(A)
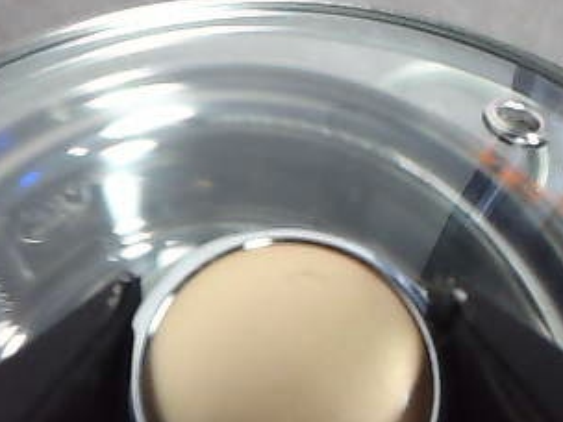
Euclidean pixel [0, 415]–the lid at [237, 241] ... 1.5 inches
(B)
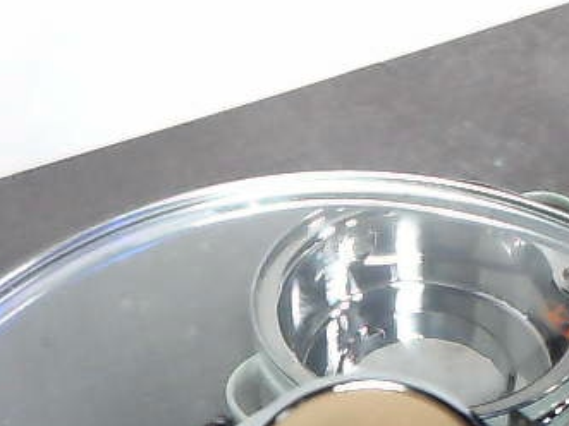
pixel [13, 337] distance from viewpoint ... 8.0 inches
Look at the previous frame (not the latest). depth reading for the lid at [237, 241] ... 4.6 inches
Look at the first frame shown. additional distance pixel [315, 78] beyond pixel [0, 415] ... 4.4 inches
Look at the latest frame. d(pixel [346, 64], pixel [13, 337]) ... 34.4 inches
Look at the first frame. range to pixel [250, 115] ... 8.0 inches
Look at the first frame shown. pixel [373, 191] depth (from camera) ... 7.9 inches
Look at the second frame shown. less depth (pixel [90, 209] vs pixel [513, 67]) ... Pixel [90, 209]
